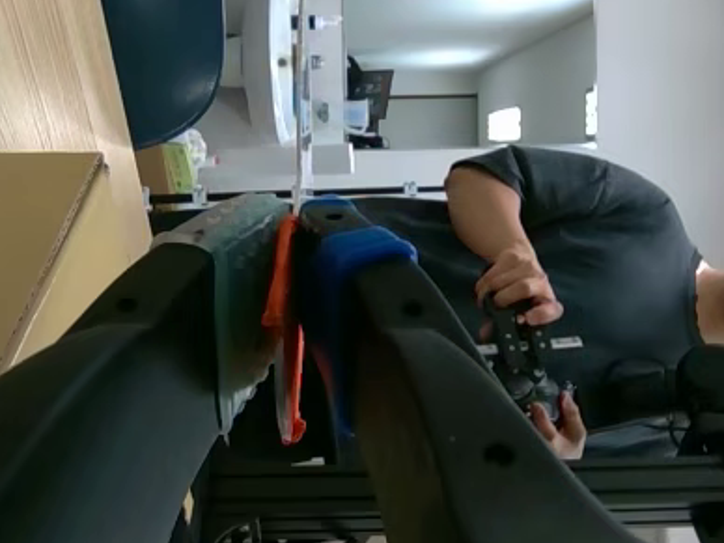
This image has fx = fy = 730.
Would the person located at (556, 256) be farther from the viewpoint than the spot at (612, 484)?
Yes.
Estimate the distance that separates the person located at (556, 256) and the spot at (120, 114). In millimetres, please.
704 mm.
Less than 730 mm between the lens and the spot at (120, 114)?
Yes.
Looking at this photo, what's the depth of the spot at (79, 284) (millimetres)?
189 mm.
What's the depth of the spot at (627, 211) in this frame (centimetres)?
108.7 cm.
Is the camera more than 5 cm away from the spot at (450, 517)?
Yes.
